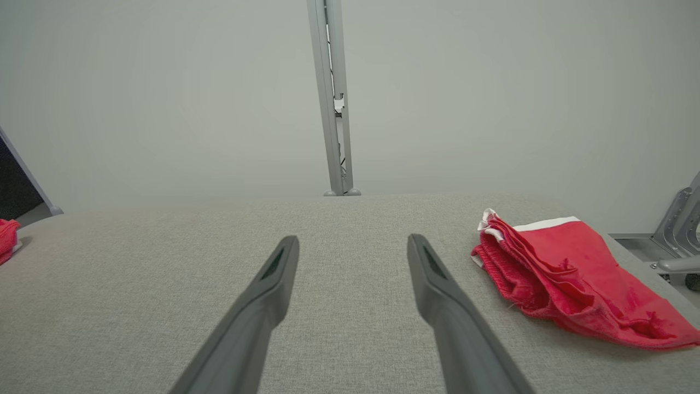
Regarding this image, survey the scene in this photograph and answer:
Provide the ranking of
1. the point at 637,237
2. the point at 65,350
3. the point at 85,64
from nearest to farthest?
the point at 65,350
the point at 85,64
the point at 637,237

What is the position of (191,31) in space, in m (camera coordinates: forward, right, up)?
(0.606, -0.364, 0.433)

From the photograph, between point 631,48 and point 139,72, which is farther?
point 139,72

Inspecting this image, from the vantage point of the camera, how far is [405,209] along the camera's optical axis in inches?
17.00

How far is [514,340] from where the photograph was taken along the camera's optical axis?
0.23 m

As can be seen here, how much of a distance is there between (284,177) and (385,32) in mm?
444

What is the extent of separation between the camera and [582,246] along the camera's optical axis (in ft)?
0.92

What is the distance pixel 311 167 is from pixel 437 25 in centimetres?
44.8

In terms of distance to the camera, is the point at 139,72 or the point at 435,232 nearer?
the point at 435,232

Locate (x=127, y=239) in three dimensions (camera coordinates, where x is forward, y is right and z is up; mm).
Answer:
(406, -339, -30)

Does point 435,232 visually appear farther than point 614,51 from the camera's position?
No

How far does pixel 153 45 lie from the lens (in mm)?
623

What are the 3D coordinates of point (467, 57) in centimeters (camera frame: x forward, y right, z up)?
(60.3, 26.6, 36.8)

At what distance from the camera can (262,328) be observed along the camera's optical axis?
0.07 meters

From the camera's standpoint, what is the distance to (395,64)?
624 mm

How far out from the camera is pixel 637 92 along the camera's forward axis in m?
0.60

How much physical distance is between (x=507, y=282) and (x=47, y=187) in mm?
1308

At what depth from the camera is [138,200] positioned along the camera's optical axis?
0.85 m

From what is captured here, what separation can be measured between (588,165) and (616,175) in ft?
0.31

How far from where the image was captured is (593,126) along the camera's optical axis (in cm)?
65.3

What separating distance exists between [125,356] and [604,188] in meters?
1.07

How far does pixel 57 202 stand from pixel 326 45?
1.03 metres

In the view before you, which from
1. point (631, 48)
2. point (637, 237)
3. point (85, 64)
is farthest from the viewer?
point (637, 237)
